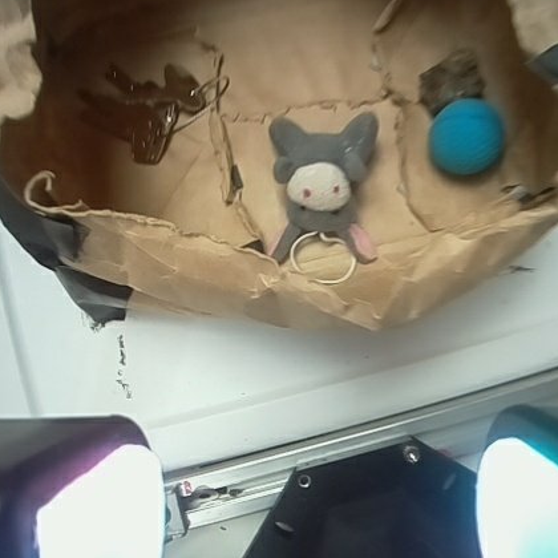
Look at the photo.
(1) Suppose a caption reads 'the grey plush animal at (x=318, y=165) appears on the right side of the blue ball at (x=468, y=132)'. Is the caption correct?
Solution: No.
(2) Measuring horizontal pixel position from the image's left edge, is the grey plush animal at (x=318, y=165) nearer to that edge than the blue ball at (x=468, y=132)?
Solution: Yes.
